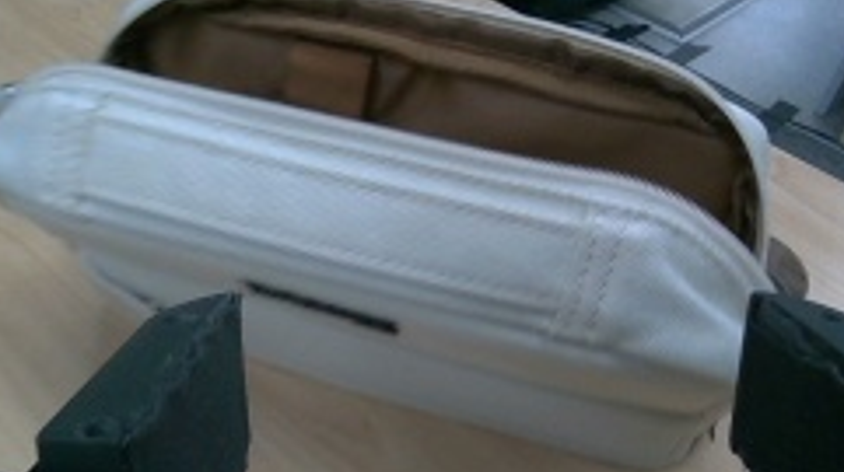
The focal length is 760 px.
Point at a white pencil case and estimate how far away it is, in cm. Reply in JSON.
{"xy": [464, 183], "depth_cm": 18.1}
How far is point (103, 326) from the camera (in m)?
0.269
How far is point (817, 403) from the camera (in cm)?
8.0
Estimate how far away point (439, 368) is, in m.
0.229
